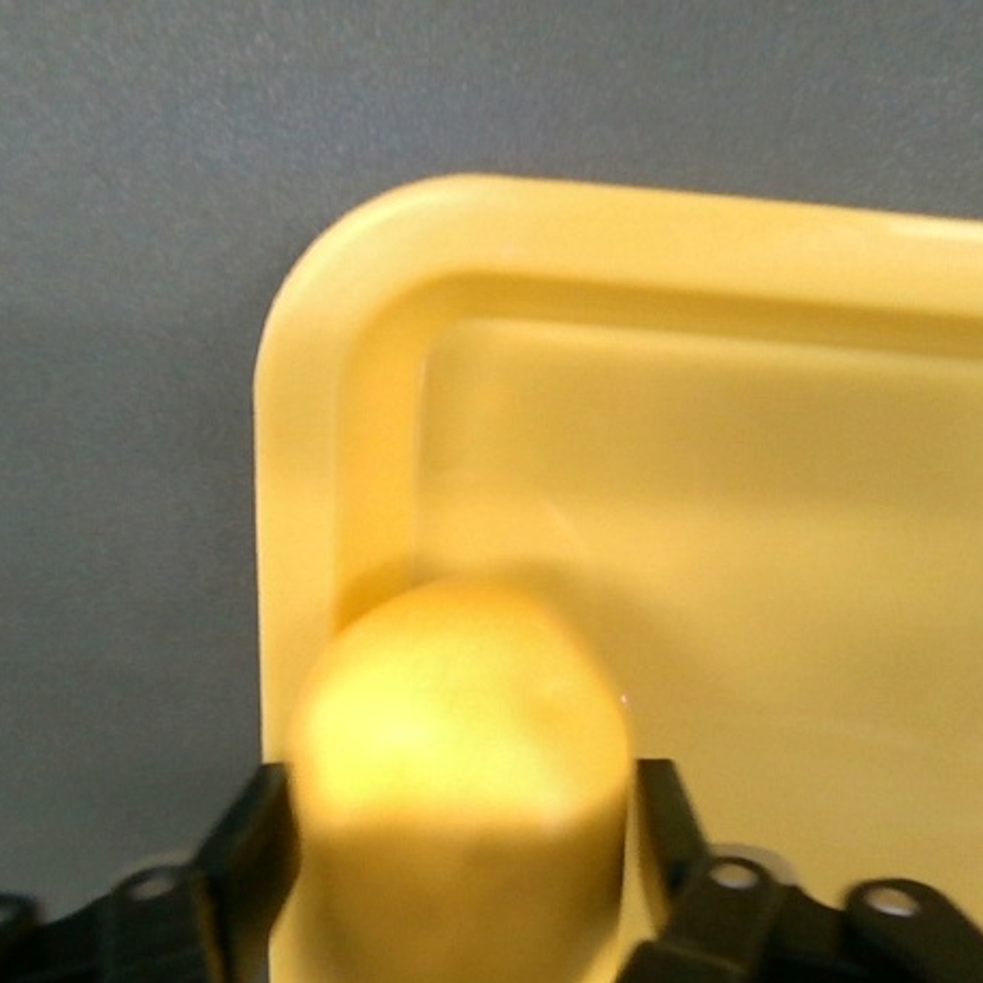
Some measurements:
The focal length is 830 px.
Input: The tray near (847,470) sideways from the fingers: how far?
Output: Roughly 75 millimeters right.
Input: what depth is the tray at
Output: Its depth is about 162 millimeters.
